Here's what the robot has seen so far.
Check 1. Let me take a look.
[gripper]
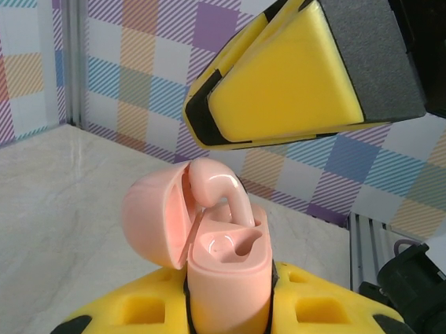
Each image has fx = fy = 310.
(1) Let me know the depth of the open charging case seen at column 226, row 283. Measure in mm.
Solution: 63 mm
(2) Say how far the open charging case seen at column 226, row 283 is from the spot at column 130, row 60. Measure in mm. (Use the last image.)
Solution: 752 mm
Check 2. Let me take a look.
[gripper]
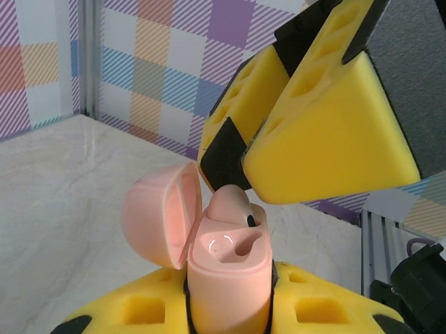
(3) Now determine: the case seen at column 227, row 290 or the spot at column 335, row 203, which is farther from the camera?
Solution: the spot at column 335, row 203
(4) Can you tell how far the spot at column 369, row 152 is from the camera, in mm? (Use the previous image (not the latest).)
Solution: 625 mm
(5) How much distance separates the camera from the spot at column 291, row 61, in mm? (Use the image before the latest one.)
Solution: 78 mm
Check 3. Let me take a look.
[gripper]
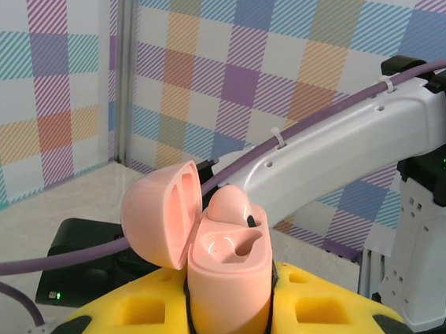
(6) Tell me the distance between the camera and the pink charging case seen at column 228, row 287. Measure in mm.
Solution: 64 mm
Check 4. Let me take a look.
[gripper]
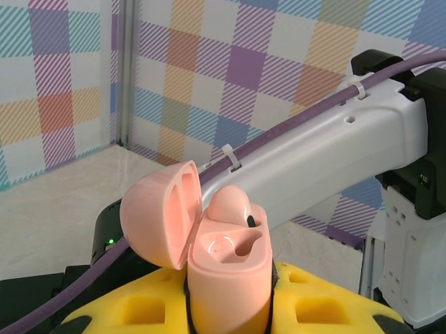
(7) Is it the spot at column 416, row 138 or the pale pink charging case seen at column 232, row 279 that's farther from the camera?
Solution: the spot at column 416, row 138
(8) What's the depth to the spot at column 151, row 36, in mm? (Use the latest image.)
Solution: 808 mm
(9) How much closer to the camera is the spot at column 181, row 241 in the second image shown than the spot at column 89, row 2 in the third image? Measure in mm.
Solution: 636 mm
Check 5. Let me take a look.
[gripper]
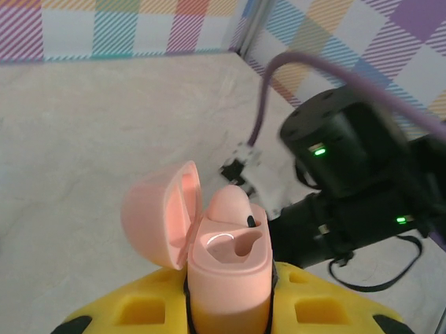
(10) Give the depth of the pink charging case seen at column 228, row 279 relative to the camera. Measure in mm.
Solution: 64 mm
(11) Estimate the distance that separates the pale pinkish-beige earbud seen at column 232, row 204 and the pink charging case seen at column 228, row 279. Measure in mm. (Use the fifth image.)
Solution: 28 mm
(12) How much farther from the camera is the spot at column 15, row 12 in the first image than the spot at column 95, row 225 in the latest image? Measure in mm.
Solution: 229 mm
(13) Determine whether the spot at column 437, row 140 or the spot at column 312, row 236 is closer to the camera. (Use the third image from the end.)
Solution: the spot at column 437, row 140
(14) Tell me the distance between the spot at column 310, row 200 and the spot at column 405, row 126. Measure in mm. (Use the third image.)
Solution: 89 mm
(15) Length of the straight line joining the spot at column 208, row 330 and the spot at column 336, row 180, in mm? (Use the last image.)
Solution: 168 mm
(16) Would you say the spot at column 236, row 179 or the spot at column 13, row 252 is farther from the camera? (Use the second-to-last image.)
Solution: the spot at column 13, row 252
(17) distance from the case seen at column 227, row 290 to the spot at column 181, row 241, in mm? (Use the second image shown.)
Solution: 18 mm
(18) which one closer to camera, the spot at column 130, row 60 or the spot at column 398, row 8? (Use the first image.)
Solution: the spot at column 398, row 8
